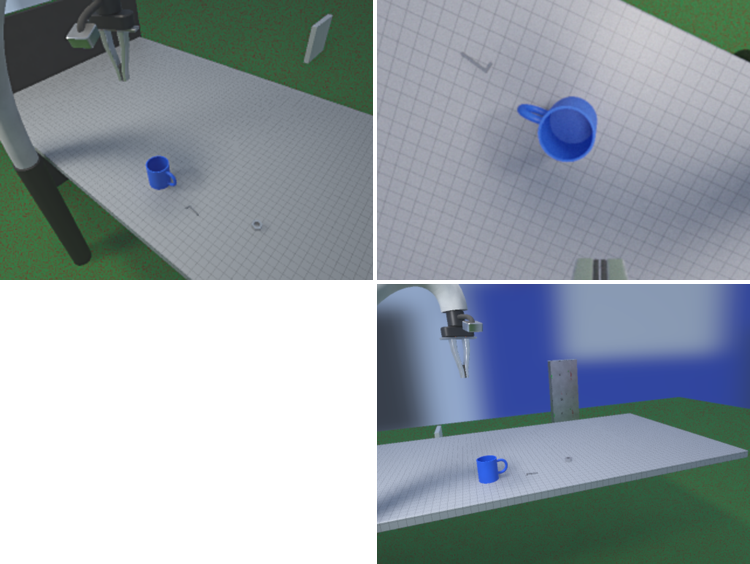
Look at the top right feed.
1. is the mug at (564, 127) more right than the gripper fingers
No
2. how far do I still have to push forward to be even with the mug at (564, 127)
Estimated 36.3 cm.
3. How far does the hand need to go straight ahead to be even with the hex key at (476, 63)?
The hex key at (476, 63) is 36.5 cm ahead.
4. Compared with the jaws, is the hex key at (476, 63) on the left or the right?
left
